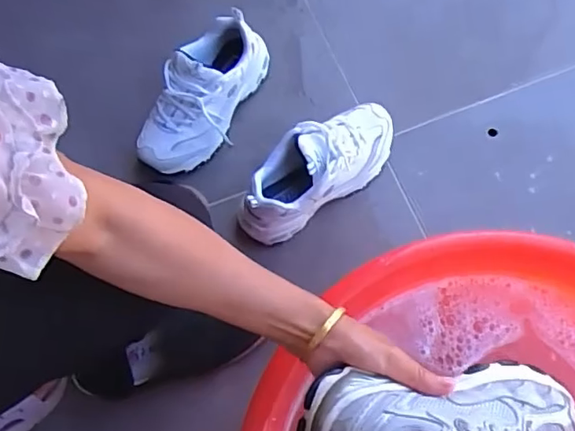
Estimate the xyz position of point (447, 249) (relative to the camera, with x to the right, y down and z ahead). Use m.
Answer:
(0.170, 0.036, 0.592)

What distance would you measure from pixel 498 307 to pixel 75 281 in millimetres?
494

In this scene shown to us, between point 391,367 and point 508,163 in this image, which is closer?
point 391,367

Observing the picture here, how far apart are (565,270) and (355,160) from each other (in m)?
0.281

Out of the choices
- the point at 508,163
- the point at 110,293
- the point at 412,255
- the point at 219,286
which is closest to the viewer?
the point at 219,286

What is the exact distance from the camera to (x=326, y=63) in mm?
845

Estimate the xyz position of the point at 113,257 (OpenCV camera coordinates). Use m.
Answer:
(-0.132, 0.032, 0.422)

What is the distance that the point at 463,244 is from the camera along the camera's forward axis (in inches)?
23.31

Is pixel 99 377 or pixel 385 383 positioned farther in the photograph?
pixel 99 377

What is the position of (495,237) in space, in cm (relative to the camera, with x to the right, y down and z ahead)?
(22.1, 2.4, 58.9)

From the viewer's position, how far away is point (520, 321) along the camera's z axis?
0.625 meters

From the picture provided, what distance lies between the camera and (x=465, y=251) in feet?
1.958

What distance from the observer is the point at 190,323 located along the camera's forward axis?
690mm

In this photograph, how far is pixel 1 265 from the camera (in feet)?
1.052

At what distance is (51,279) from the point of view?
65.7 cm

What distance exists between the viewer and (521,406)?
0.470 m

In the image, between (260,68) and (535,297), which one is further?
(260,68)

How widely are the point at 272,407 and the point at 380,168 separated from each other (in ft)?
1.192

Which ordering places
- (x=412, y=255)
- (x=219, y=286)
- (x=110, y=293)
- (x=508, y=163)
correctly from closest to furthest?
(x=219, y=286)
(x=412, y=255)
(x=110, y=293)
(x=508, y=163)

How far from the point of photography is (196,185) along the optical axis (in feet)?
2.560

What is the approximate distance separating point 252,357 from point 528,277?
0.335m

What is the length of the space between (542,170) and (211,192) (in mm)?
466

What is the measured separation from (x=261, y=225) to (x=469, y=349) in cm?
28.7
